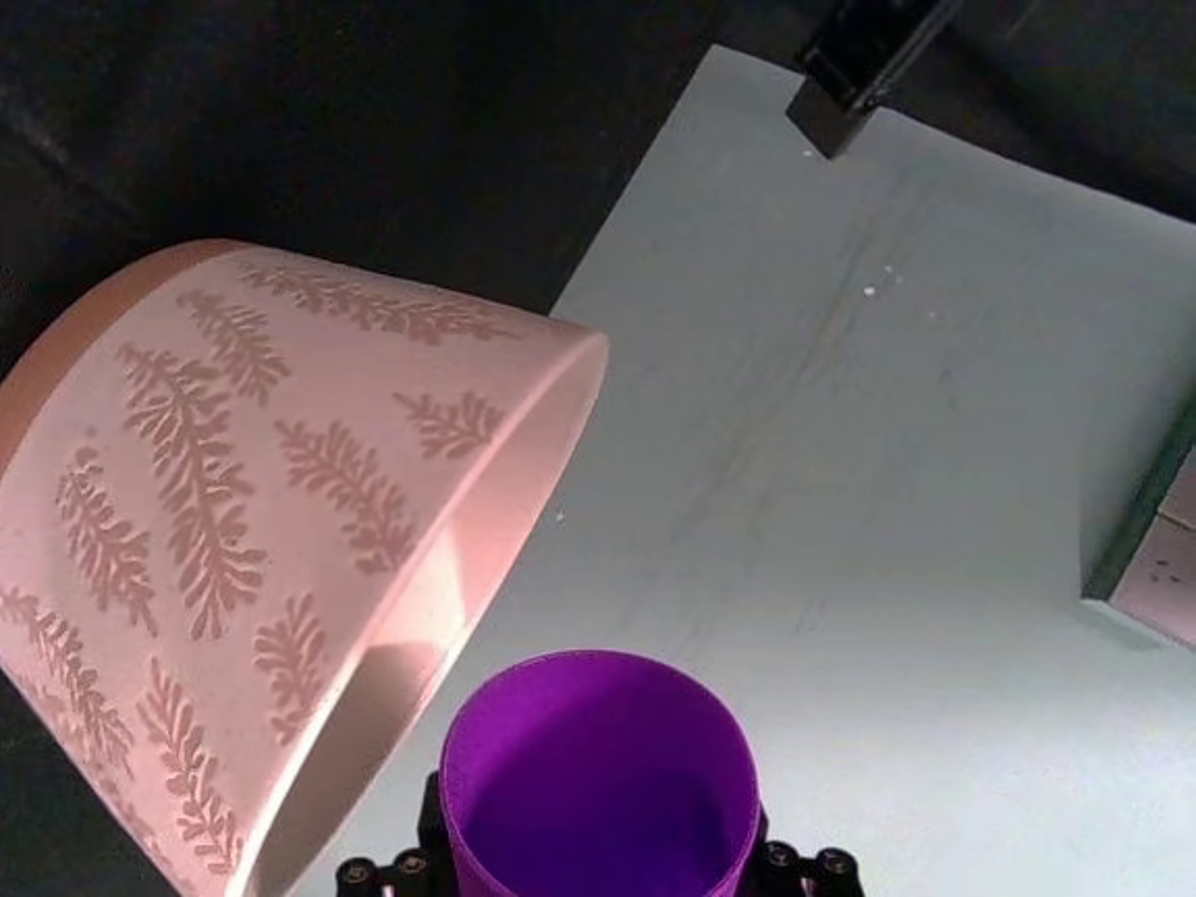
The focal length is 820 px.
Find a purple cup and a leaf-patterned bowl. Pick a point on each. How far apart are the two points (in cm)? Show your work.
Purple cup: at (599, 779), depth ≈ 16.6 cm
Leaf-patterned bowl: at (252, 488), depth ≈ 11.4 cm
Gap in the image plane ≈ 7.9 cm
Depth gap = 16.6 − 11.4 = 5.2 cm
Straight-line distance = √(gap in the image plane² + depth gap²) = √(7.9² + 5.2²) = 9.5 cm
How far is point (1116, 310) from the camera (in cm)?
72.2
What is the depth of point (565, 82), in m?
0.29
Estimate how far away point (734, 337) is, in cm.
74.8
